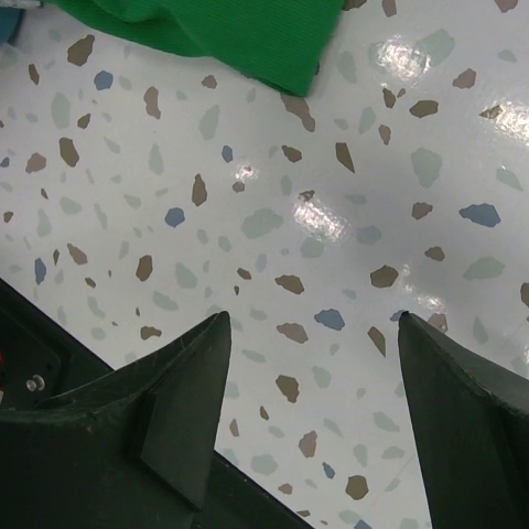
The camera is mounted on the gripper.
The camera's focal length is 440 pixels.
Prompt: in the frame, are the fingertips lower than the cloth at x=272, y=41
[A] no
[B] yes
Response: [B] yes

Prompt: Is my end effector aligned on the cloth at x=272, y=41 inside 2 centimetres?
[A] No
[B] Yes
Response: [A] No

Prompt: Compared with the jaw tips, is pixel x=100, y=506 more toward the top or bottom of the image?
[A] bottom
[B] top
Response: [A] bottom

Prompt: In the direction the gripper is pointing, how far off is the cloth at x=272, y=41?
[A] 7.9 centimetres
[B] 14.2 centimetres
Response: [B] 14.2 centimetres

